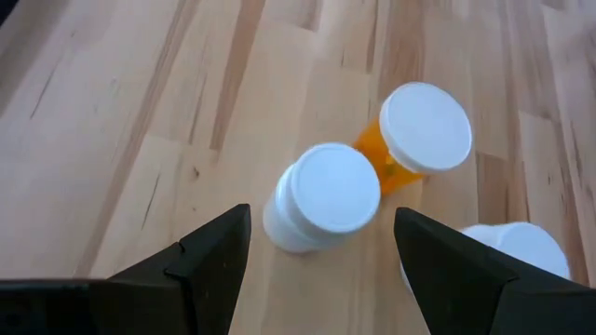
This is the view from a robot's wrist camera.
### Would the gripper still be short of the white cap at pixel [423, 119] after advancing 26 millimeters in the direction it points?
Yes

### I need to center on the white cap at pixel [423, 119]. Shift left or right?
right

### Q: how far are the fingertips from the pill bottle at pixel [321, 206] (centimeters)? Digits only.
0.6

